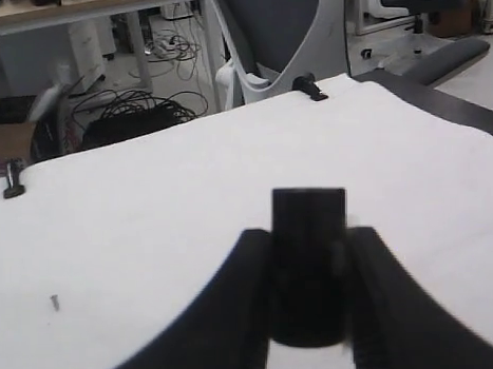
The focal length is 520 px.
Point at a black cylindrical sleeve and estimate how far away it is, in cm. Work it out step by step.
Position in the image: (307, 214)
Opposite edges: (309, 188), (309, 347)
Apparent size = 347 - 188 = 159 px
Physical size ~ 3.3 cm
Depth = focal length * physical size / apparent size = 520 * 3.3 / 159 = 10.8 cm
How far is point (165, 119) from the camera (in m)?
2.038
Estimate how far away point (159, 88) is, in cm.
291.4
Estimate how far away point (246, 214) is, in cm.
50.6
